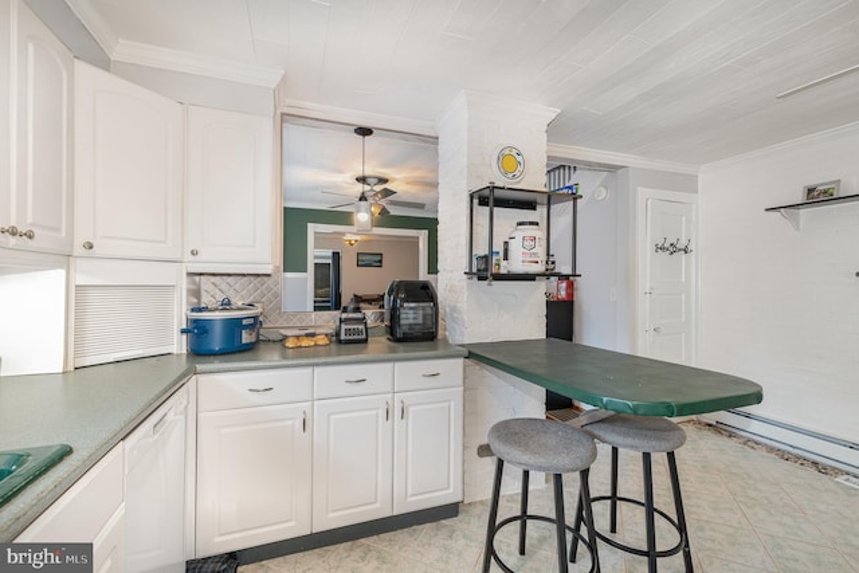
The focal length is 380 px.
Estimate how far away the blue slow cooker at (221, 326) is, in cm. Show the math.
Endpoints: (180, 332), (261, 320)
Actual size ≈ 39.1 cm
Apparent size = √((261 − 180)² + (332 − 320)²) = 82 px
Distance from the camera = focal length × actual size / apparent size = 380 × 39.1 / 82 = 181.2 cm
